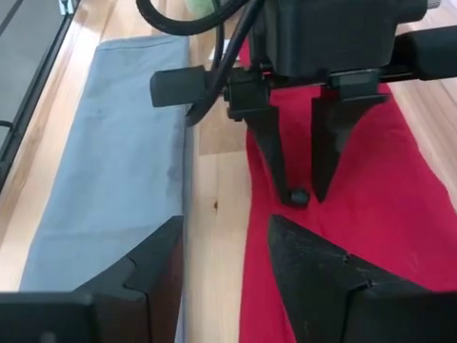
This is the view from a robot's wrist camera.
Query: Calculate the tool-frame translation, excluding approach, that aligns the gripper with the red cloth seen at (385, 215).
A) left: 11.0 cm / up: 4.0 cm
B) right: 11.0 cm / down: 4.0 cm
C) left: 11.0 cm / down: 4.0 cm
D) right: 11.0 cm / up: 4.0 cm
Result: B)
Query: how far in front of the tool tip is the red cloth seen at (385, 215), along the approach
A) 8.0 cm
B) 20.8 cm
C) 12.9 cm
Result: A)
